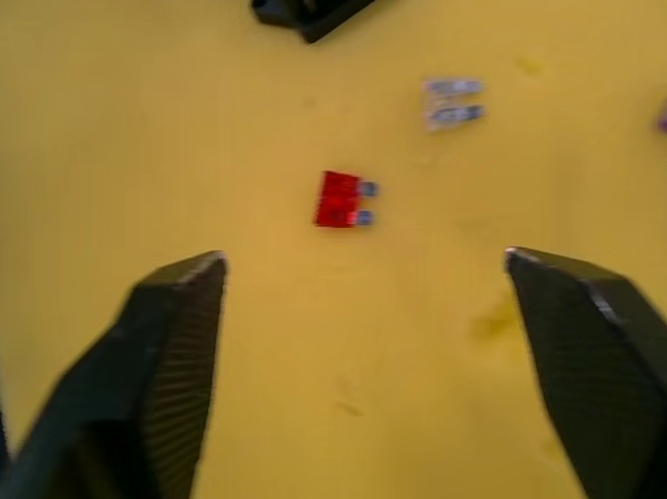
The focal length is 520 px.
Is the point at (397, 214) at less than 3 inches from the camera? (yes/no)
No.
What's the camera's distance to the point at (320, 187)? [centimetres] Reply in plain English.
The depth of the point at (320, 187) is 17.5 centimetres.
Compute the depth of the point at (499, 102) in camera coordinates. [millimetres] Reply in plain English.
In camera coordinates, the point at (499, 102) has a depth of 166 millimetres.
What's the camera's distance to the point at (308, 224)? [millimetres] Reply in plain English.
Relative to the camera, the point at (308, 224) sits at a depth of 172 millimetres.
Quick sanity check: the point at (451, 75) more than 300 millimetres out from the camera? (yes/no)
No.
